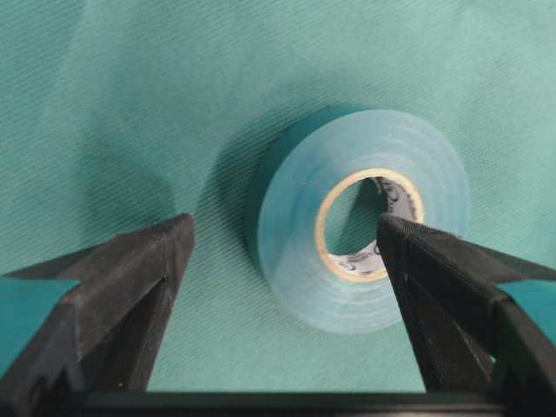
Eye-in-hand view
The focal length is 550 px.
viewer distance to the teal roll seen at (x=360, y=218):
20 centimeters
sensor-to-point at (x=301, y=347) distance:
20 centimeters
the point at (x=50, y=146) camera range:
16 centimeters
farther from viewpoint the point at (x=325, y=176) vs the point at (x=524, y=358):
The point at (x=325, y=176)
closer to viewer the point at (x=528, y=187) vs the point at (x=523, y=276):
The point at (x=523, y=276)
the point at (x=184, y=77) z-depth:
17 centimeters
